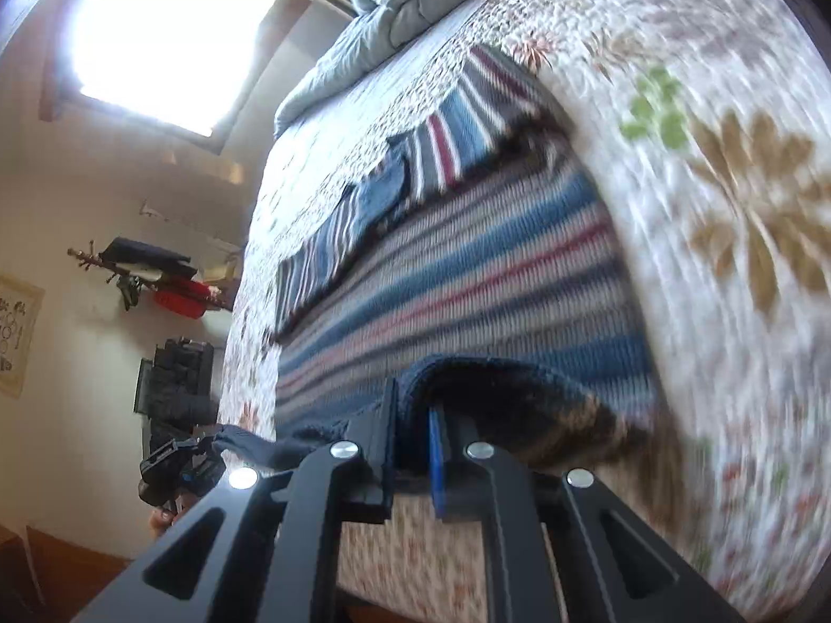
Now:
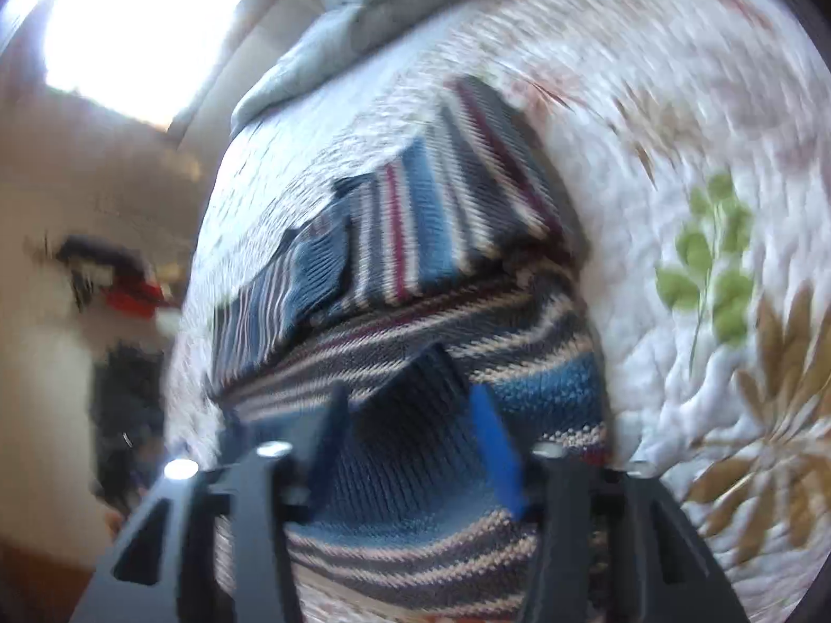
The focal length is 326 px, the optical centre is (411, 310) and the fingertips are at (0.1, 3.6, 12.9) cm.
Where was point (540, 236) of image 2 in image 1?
[538, 116]
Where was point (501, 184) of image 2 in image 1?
[510, 97]
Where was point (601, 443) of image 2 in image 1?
[603, 223]
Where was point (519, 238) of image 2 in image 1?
[524, 120]
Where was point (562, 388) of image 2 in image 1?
[569, 197]
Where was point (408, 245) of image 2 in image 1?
[452, 152]
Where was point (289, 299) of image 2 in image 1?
[356, 222]
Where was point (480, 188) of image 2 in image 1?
[497, 102]
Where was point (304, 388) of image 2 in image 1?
[371, 280]
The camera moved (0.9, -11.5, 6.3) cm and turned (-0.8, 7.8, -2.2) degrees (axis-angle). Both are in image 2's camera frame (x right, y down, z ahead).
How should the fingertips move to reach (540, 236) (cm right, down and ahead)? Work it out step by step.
Same point in image 1: (538, 116)
Lens distortion: too large to triangulate
Depth ≈ 15.6 cm
Right of the camera ≈ 6.6 cm
Down from the camera ≈ -3.9 cm
From the fingertips = (right, down, depth) - fingertips = (6.6, -3.9, 15.6) - (0.1, 3.6, 12.9) = (6.5, -7.5, 2.7) cm
Would closing now pinch that exact spot? no
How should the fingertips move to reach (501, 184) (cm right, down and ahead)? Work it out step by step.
Same point in image 1: (510, 97)
Lens distortion: too large to triangulate
Depth ≈ 17.8 cm
Right of the camera ≈ 5.3 cm
Down from the camera ≈ -7.5 cm
From the fingertips = (right, down, depth) - fingertips = (5.3, -7.5, 17.8) - (0.1, 3.6, 12.9) = (5.2, -11.1, 4.9) cm
Would closing now pinch that exact spot? no
